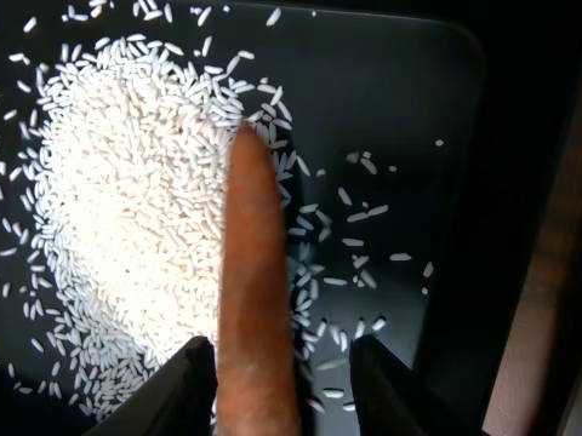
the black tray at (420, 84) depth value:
4.6 in
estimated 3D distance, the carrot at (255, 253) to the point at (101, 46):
3.8 in
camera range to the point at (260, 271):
4.5 in
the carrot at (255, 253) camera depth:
4.5 in
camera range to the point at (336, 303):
5.1 in
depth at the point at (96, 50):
5.6 in
